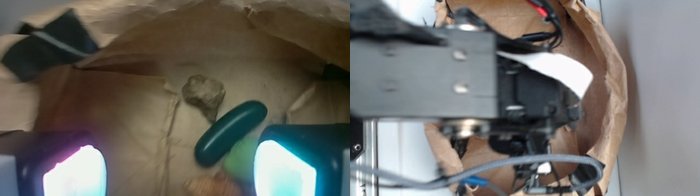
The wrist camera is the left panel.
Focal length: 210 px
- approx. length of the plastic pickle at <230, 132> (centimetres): 7.2
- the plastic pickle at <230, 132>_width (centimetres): 2.2
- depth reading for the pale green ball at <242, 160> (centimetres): 15.5
